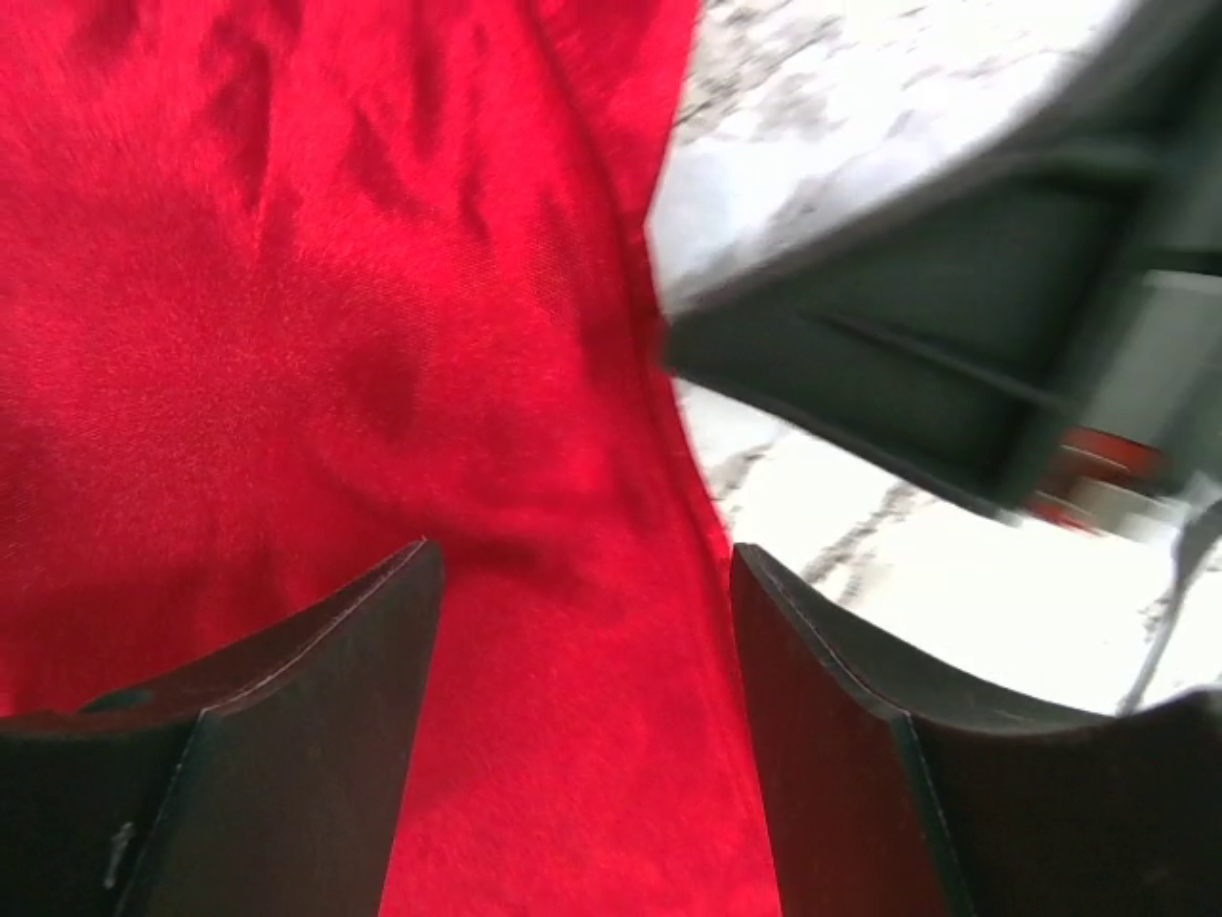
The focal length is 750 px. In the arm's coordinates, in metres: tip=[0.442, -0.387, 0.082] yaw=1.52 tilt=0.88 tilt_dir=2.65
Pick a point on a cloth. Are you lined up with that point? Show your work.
Cloth: at (329, 310)
Going straight down, the gripper lands at: (502, 522)
Offset right in the picture ≈ -0.041 m
Offset up in the picture ≈ 0.052 m
Picture right, in the arm's axes = (cos(yaw), sin(yaw)) = (cos(1.52), sin(1.52)) = (0.051, 0.999)
Picture up, in the arm's axes = (-sin(yaw), cos(yaw)) = (-0.999, 0.051)
Move = offset right · picture right + offset up · picture up = -0.041 · (0.051, 0.999) + 0.052 · (-0.999, 0.051) = (-0.054, -0.038) m
New position = tip + move = (0.442, -0.387) + (-0.054, -0.038) = (0.388, -0.425) m
Length of the move = √((-0.054)² + (-0.038)²) = 0.066 m
Lined up (within 0.02 m)? 0.066 ≥ 0.02, so no
